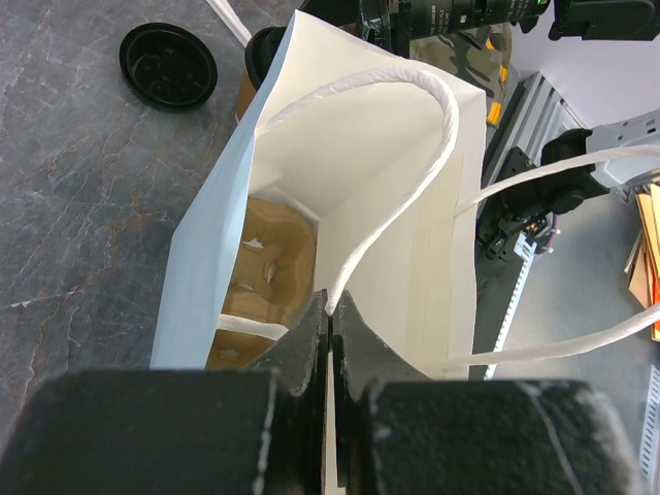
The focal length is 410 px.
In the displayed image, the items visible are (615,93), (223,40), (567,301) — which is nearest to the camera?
(223,40)

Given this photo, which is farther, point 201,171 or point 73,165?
point 201,171

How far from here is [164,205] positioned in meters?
0.39

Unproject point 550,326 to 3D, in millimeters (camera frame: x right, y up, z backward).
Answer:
(326, -118, -610)

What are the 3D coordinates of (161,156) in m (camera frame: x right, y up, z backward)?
(-0.171, 0.091, -0.394)

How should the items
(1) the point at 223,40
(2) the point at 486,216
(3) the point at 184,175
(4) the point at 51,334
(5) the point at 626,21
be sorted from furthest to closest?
(2) the point at 486,216 → (1) the point at 223,40 → (3) the point at 184,175 → (4) the point at 51,334 → (5) the point at 626,21

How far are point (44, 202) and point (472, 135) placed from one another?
34.4cm

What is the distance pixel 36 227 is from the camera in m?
0.33

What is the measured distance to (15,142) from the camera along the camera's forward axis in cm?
33.8

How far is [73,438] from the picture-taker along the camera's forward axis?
31 millimetres

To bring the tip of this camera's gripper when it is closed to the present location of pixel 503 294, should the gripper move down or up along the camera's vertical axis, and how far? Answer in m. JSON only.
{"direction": "down", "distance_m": 0.046}

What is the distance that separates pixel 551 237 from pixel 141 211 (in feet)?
1.95

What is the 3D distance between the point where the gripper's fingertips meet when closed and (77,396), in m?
0.12

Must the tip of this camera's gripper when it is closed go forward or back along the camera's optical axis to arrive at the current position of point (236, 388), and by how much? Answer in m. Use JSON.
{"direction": "back", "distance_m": 0.116}

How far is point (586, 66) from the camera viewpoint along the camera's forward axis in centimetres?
71.6

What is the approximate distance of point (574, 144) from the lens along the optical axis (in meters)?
0.50

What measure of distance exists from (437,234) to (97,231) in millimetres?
293

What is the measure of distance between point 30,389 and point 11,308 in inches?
2.53

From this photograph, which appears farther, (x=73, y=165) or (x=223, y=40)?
(x=223, y=40)

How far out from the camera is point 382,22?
0.27 m

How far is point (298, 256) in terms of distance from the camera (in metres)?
0.43

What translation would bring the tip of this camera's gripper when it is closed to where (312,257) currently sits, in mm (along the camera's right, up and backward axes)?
(-23, 10, -281)

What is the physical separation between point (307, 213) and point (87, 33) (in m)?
0.27

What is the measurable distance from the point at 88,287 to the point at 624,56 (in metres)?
0.86

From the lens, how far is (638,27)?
0.912 feet

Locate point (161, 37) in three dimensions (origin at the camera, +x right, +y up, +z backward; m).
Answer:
(-0.175, 0.212, -0.401)

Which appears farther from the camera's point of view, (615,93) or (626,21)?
(615,93)
